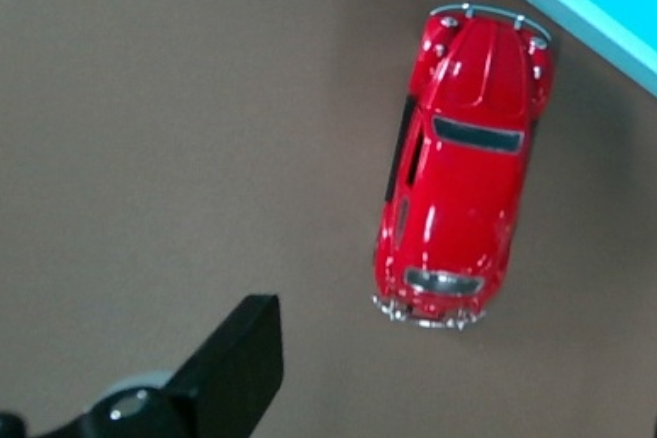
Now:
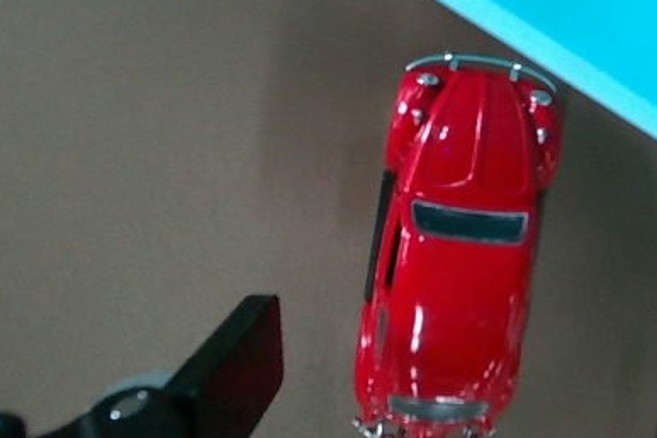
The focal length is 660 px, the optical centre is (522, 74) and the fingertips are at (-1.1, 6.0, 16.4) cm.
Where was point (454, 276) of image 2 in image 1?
[463, 176]
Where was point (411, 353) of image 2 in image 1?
[424, 242]
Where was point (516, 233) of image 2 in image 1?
[514, 145]
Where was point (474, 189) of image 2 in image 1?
[482, 109]
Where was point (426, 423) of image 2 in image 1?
[432, 296]
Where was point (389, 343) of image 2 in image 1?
[408, 229]
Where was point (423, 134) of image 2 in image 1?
[443, 65]
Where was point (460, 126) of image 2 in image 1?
[473, 60]
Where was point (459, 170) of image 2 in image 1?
[471, 94]
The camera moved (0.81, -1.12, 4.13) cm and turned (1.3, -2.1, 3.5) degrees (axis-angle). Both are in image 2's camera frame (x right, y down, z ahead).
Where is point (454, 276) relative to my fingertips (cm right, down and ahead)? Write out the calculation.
Match in image 1: (463, 176)
Lens distortion: small
With the camera's turn undone = (463, 176) rotated by (-1.3, 2.1, -3.5) degrees = (494, 194)
Shift in y = 194 - 276 = -82 px
Pixels from centre = 194 - 74 = 120 px
Depth = (focal length * move down - pixels from centre * move ahead) / shift = (660 * (-1.12) - 120 * 4.13) / (-82) = (-739.2 - 495.6) / (-82) = -1234.8 / (-82) = 15.1 cm
Right of the camera = (x - centre x) * depth / focal length = (454 - 522) * 15.1 / 660 = -1.6 cm
Down from the camera = (y - centre y) * depth / focal length = (276 - 74) * 15.1 / 660 = 4.6 cm
From the fingertips = (right, down, depth) - fingertips = (-1.6, 4.6, 15.1) - (-1.1, 6.0, 16.4) = (-0.5, -1.4, -1.3) cm
Between the fingers? maybe
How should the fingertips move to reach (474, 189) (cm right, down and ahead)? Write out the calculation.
Match in image 1: (482, 109)
Lens distortion: small
With the camera's turn undone = (482, 109) rotated by (-1.3, 2.1, -3.5) degrees = (509, 126)
Shift in y = 126 - 189 = -63 px
Pixels from centre = 126 - 74 = 52 px
Depth = (focal length * move down - pixels from centre * move ahead) / shift = (660 * (-1.12) - 52 * 4.13) / (-63) = (-739.2 - 214.76) / (-63) = -953.96 / (-63) = 15.1 cm
Right of the camera = (x - centre x) * depth / focal length = (474 - 522) * 15.1 / 660 = -1.1 cm
Down from the camera = (y - centre y) * depth / focal length = (189 - 74) * 15.1 / 660 = 2.6 cm
From the fingertips = (right, down, depth) - fingertips = (-1.1, 2.6, 15.1) - (-1.1, 6.0, 16.4) = (0.0, -3.4, -1.3) cm
Between the fingers? no
